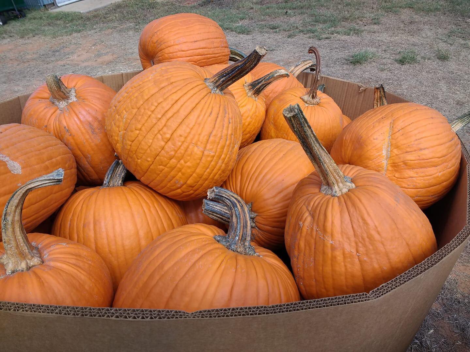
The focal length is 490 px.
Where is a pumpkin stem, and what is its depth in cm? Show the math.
Position in the image: (317, 153)
Endpoints: (288, 106), (342, 193)
Size in pixels = sqrt((342 - 288)^2 + (193 - 106)^2) = 102 px
Real size: about 20.1 cm
Depth = focal length * real size / size in pixels = 490 * 20.1 / 102 = 96.6 cm
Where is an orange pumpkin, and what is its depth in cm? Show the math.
Position in the image: (349, 224)
Endpoints: (284, 113), (386, 280)
Size in pixels = sqrt((386 - 284)^2 + (280 - 113)^2) = 196 px
Real size: about 37.9 cm
Depth = focal length * real size / size in pixels = 490 * 37.9 / 196 = 94.8 cm
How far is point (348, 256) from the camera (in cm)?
93.4
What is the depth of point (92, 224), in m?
1.120
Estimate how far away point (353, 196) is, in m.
0.957
